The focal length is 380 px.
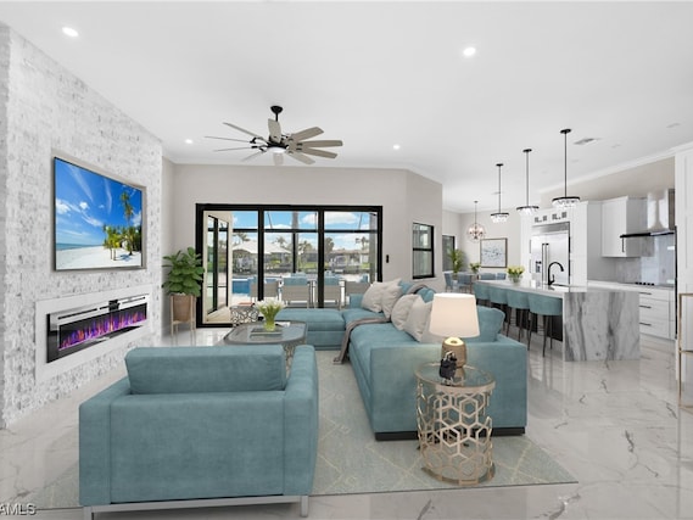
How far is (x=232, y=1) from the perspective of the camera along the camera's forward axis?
8.72 ft

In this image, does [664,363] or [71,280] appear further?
[664,363]

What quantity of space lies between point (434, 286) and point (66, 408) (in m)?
6.75

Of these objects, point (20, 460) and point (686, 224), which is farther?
point (686, 224)

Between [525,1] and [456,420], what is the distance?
291 cm

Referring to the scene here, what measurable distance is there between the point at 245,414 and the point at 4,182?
2784 mm

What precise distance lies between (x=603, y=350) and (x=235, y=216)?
612 centimetres

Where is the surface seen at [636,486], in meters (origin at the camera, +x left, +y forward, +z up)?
(-1.62, 2.15, -1.27)

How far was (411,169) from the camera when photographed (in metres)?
7.41

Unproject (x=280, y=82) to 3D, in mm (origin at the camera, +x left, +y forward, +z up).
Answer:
(665, 3880, 1797)

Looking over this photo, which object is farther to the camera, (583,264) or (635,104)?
(583,264)

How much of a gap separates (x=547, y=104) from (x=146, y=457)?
488 centimetres

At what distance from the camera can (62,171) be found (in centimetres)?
361

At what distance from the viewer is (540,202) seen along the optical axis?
996cm

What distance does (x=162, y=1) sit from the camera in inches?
105

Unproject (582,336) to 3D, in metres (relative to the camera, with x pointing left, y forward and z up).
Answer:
(-2.94, 4.79, -0.95)

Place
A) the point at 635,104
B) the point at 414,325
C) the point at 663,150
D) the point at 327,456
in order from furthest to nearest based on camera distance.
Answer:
1. the point at 663,150
2. the point at 635,104
3. the point at 414,325
4. the point at 327,456

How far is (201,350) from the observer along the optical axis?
194cm

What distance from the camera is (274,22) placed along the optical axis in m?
2.89

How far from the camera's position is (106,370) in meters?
4.42

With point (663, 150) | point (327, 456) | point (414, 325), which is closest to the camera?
point (327, 456)

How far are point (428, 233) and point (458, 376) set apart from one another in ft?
19.7

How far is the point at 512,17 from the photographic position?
2.80 m
